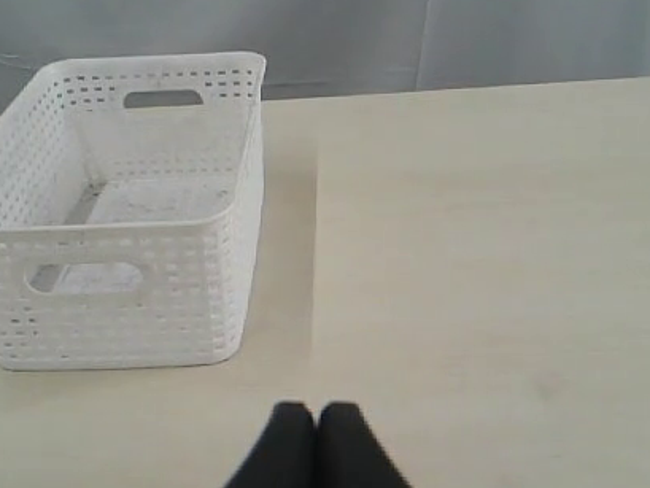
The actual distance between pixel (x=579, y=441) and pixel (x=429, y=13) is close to 55 cm.
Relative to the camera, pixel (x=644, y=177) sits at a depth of 54 cm.
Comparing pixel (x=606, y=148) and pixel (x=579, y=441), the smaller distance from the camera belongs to pixel (x=579, y=441).
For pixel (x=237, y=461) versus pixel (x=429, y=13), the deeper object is pixel (x=429, y=13).
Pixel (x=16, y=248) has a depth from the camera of 35 cm.
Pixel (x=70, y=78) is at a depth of 52 cm.
